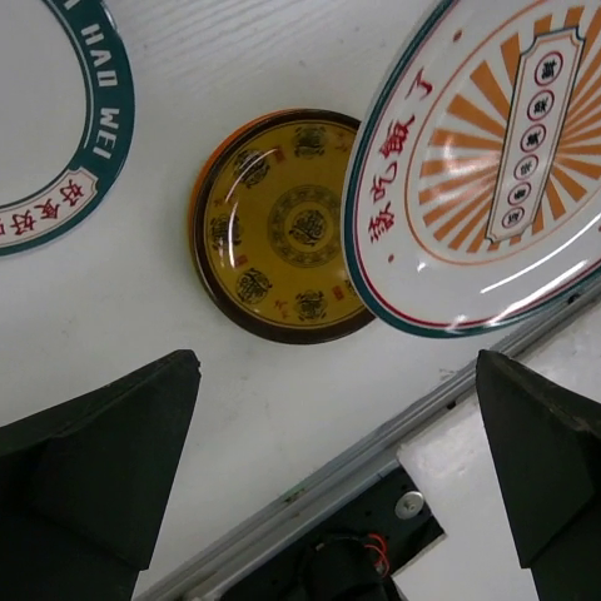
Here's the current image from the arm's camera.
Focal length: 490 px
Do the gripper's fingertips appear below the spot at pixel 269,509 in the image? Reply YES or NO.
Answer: NO
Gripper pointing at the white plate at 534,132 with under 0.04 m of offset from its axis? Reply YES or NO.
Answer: NO
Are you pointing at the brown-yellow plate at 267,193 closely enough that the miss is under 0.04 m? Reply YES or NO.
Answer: NO
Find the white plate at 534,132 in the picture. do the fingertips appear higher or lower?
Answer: lower
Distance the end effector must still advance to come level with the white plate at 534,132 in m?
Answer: 0.081
